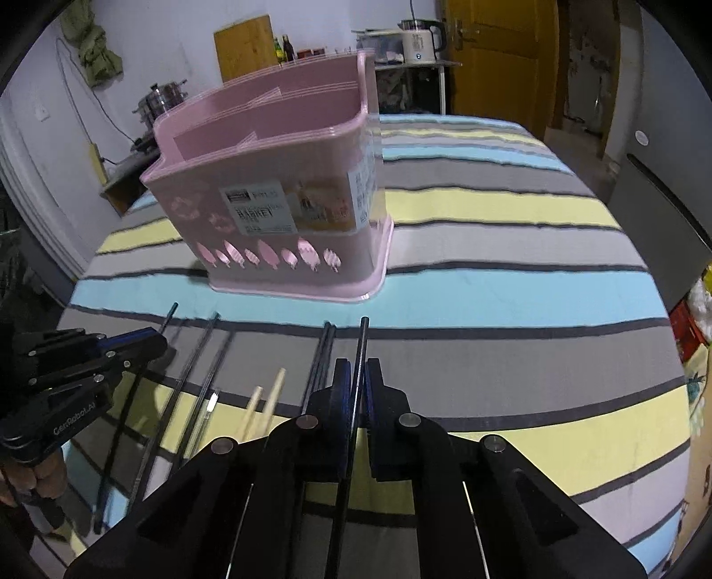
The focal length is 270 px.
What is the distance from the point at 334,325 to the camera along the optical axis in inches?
6.62

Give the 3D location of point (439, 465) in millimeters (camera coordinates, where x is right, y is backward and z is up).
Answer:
(22, -59, -43)

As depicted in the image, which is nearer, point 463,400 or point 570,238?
point 463,400

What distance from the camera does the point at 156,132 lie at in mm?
127

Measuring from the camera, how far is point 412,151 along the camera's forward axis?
11.18 inches

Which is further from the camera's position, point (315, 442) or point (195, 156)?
point (195, 156)

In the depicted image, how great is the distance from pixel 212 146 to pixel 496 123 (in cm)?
46.7

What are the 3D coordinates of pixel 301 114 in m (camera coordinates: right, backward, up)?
(-0.029, -0.123, 0.101)

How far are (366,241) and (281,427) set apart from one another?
106mm

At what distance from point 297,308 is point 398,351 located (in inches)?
2.88

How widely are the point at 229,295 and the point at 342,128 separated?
6.05 inches

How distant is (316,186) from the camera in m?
0.115

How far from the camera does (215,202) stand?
13.2 centimetres

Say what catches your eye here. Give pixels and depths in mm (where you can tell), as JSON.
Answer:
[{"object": "yellow door", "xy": [498, 58]}, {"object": "pink utensil basket", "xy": [276, 177], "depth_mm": 113}]

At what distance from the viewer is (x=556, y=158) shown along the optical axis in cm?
25.6

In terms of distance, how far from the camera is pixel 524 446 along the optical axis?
4.13 inches

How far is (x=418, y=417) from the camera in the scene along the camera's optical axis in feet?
0.258

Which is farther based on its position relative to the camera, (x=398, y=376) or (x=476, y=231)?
(x=476, y=231)
